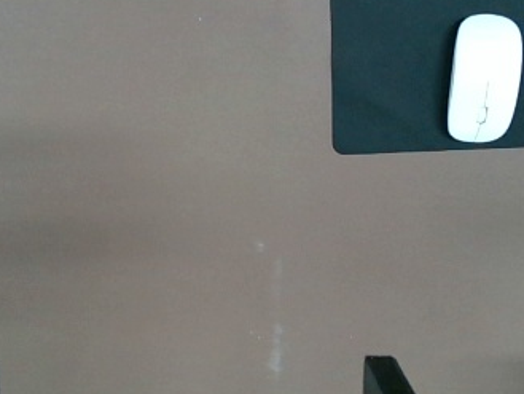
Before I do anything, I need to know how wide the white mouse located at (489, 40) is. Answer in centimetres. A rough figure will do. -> About 6 cm across.
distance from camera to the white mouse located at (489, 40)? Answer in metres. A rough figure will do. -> I'd say 0.53 m.
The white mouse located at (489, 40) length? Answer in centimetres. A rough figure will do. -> It measures roughly 11 cm.
